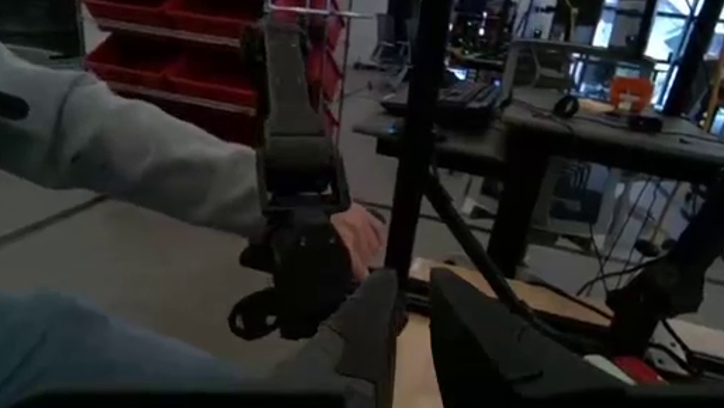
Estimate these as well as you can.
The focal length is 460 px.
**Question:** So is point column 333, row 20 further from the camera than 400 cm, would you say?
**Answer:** no

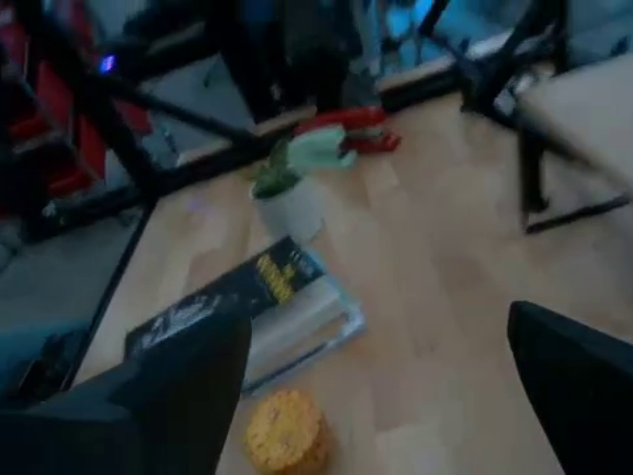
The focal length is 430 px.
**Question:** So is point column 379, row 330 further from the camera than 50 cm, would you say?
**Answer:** no

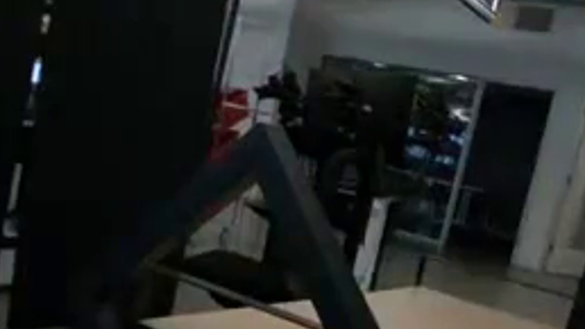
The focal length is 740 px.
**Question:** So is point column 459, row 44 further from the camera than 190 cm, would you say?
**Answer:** yes

